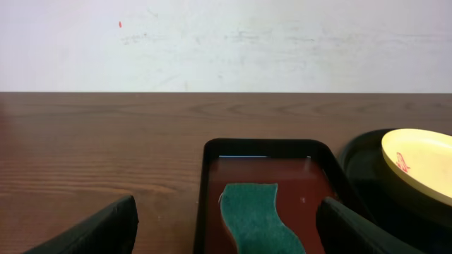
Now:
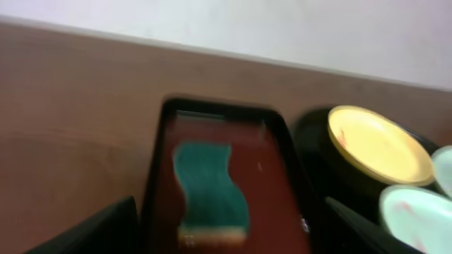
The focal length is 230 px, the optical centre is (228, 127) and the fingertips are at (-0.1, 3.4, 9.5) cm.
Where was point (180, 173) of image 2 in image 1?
[228, 220]
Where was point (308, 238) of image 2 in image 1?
out of view
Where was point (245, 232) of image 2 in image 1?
out of view
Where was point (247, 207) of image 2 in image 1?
[304, 250]
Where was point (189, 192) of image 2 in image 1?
[239, 240]
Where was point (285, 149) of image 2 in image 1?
[336, 180]
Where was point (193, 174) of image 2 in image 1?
[241, 219]
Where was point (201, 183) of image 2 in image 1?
[250, 228]
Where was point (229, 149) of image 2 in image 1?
[276, 187]
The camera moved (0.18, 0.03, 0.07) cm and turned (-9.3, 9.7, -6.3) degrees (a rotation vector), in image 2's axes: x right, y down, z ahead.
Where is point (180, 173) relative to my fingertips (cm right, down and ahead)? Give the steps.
In image 1: (228, 220)
Lens distortion: small
Without the rotation = (228, 220) rotated by (9.3, -9.7, 6.3) degrees = (182, 177)
Disparity in y = 177 - 173 = 4 px, too small to triangulate
Depth ≈ 27.5 cm
Right of the camera = (x - centre x) * depth / focal length = (180 - 228) * 27.5 / 230 = -5.7 cm
Down from the camera = (y - centre y) * depth / focal length = (173 - 127) * 27.5 / 230 = 5.5 cm
Offset = (right, down, depth) - fingertips = (-5.7, 5.5, 27.5) - (-0.1, 3.4, 9.5) = (-5.6, 2.1, 18.0) cm
Between the fingers? no
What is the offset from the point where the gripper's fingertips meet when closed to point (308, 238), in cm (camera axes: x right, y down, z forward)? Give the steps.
In image 1: out of view, so can't triangulate
Depth ≈ 25.5 cm
Right of the camera ≈ 9.0 cm
Down from the camera ≈ 12.4 cm
Offset = (right, down, depth) - fingertips = (9.0, 12.4, 25.5) - (-0.1, 3.4, 9.5) = (9.1, 9.0, 16.0) cm
Between the fingers? no
